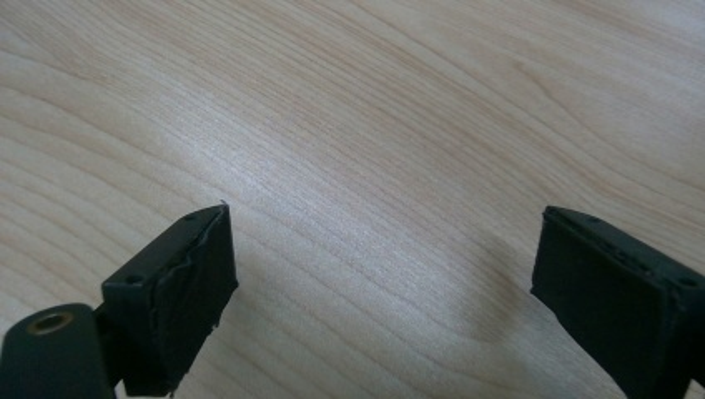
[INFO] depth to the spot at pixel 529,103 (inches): 5.2
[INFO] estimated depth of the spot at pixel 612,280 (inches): 2.7
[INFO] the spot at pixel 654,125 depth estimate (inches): 5.2
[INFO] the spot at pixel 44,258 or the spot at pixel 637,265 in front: spot at pixel 637,265
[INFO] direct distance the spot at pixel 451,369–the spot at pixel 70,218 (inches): 4.9
